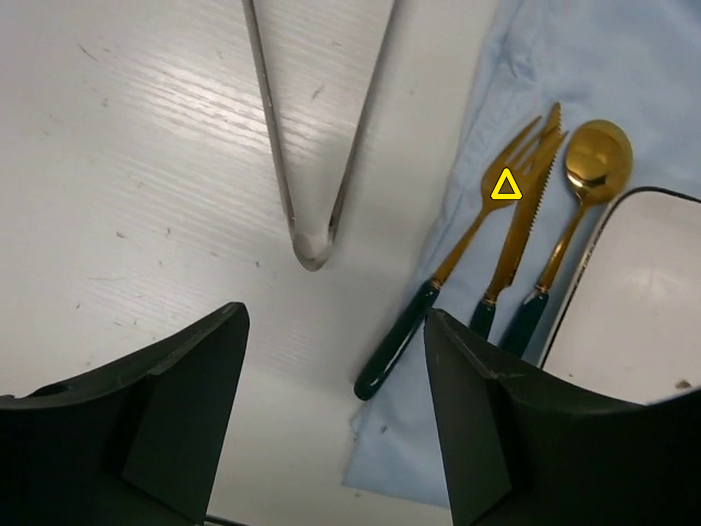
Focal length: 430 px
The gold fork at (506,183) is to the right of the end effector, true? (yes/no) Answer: Yes.
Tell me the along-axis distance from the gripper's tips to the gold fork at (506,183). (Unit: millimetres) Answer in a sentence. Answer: Looking down the gripper's axis, the fingertips are behind the gold fork at (506,183) by 101 millimeters.
